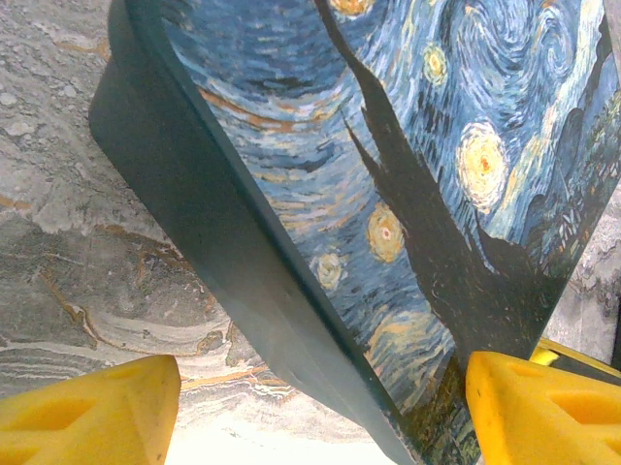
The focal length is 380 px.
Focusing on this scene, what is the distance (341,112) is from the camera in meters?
0.069

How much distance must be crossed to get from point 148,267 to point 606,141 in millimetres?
170

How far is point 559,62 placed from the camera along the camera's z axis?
0.380 feet

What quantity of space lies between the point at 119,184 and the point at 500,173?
11.0cm

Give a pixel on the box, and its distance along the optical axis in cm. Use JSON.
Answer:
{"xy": [408, 174], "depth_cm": 7.9}

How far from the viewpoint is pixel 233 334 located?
13.9 cm

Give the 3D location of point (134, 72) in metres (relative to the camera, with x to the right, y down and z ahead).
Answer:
(-0.028, -0.026, 0.060)

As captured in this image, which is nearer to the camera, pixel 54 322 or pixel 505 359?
pixel 505 359

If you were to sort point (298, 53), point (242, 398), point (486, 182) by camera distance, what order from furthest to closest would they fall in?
point (242, 398)
point (486, 182)
point (298, 53)

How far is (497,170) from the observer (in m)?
0.099

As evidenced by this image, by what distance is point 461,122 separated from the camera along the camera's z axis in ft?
0.294

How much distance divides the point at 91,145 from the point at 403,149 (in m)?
0.090

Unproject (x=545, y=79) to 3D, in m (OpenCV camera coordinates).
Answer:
(0.071, -0.045, 0.112)

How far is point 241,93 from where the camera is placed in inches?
2.29

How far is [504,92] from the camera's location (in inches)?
3.93

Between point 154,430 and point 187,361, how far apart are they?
50 mm

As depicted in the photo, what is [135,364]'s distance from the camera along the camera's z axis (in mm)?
80

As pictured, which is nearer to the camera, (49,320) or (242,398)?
(49,320)
